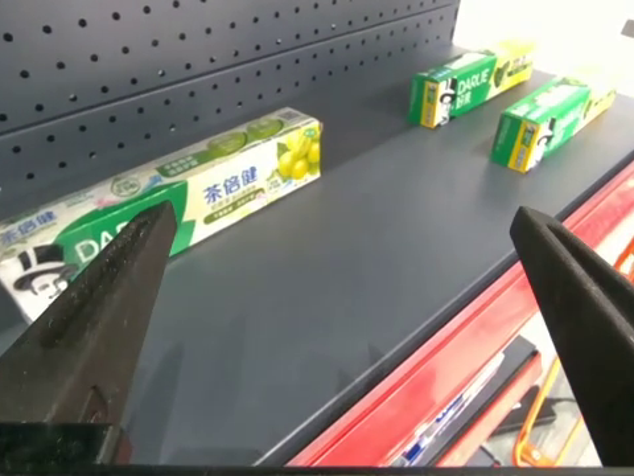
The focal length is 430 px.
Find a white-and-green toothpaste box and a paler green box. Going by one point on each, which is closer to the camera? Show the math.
White-and-green toothpaste box: at (222, 177), depth ~ 28.9 cm
Paler green box: at (451, 87), depth ~ 41.4 cm
Compare the depths: 28.9 < 41.4
Closer: white-and-green toothpaste box
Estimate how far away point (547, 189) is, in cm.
35.0
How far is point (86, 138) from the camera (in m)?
0.36
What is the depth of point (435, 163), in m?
0.38
